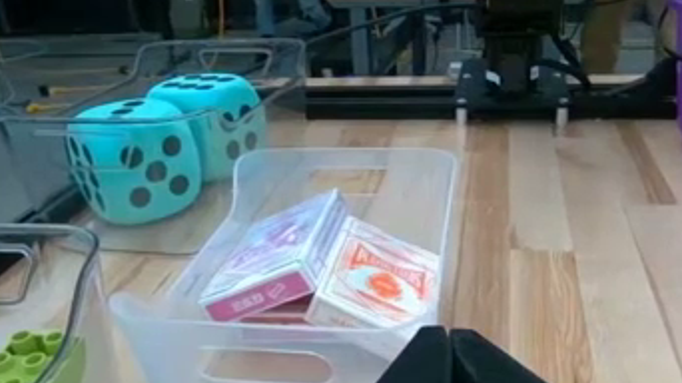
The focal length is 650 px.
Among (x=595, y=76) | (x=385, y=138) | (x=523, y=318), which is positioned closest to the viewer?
(x=523, y=318)

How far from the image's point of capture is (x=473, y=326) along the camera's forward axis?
37.0cm

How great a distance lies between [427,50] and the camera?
9.408 ft

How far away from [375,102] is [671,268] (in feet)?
1.37

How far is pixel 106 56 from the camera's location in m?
5.02

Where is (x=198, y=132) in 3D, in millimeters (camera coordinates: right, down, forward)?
(-116, -47, 550)

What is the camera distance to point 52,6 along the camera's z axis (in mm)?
5289

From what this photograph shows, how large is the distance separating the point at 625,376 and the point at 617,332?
39mm

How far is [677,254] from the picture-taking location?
1.383 feet

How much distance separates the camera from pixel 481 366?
86 millimetres

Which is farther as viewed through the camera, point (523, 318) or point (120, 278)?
point (120, 278)

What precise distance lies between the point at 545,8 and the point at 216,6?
4.51 metres

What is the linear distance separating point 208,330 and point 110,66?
486.5 cm

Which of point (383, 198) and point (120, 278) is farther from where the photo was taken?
point (383, 198)

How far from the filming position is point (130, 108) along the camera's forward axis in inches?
21.30

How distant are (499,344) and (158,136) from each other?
0.31 metres

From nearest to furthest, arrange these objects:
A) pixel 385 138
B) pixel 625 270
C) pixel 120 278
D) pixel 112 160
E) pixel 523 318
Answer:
pixel 523 318, pixel 625 270, pixel 120 278, pixel 112 160, pixel 385 138

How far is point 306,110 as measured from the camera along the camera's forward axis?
2.435 ft

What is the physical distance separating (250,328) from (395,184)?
1.121ft

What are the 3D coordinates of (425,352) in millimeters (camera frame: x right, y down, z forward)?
(12, 23, 92)

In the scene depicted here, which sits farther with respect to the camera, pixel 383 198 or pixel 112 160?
pixel 383 198

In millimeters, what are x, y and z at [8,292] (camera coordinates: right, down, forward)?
(-227, 70, 456)

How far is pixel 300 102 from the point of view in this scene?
2.343ft
